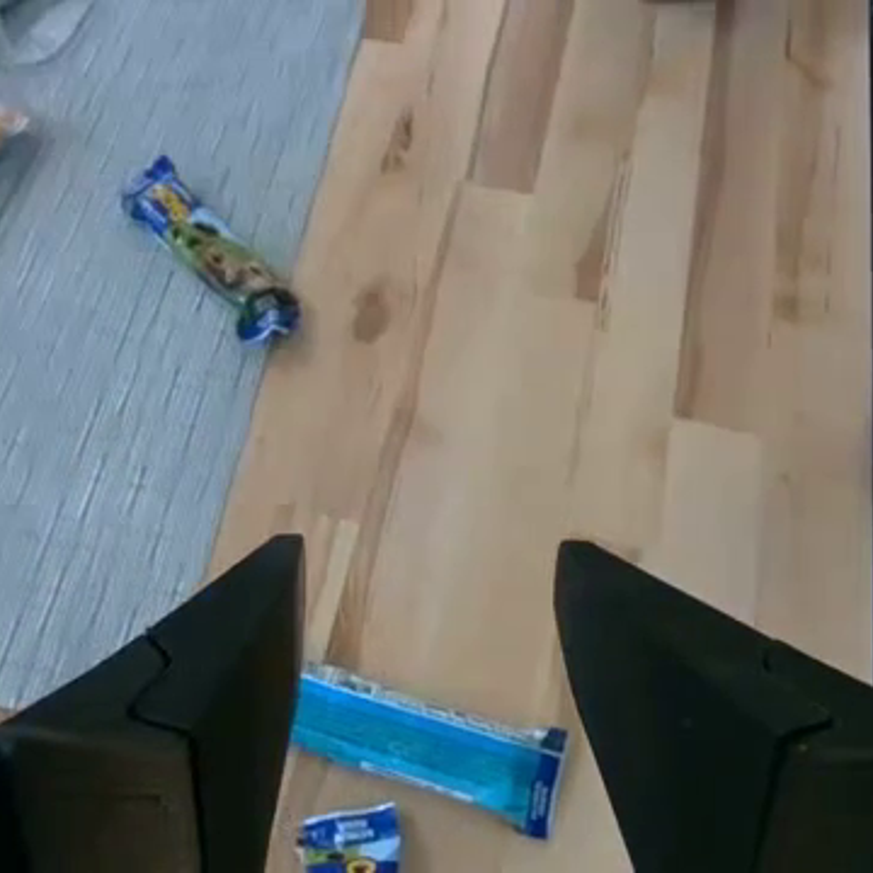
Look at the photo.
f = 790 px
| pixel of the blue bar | (x=428, y=738) |
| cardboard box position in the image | no cardboard box visible |
